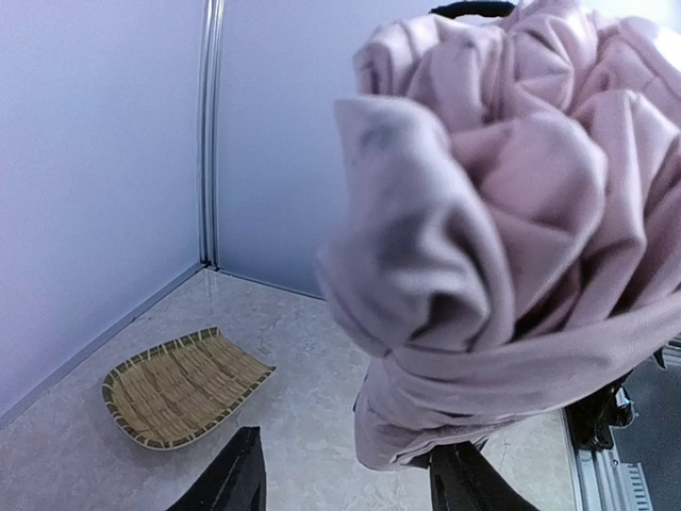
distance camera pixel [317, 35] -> approximately 593 mm
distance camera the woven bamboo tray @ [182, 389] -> approximately 448 mm
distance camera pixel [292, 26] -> approximately 597 mm
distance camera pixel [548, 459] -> approximately 394 mm
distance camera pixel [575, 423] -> approximately 439 mm
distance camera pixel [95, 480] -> approximately 301 mm
